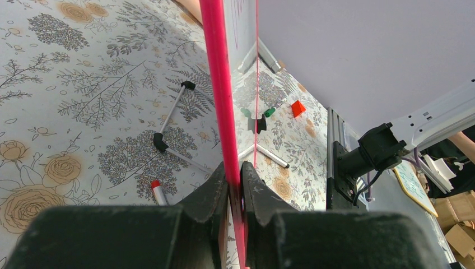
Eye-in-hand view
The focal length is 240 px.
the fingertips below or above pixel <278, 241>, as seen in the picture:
above
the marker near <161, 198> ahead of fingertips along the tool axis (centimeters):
3.1
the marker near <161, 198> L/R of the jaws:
left
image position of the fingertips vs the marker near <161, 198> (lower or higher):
higher
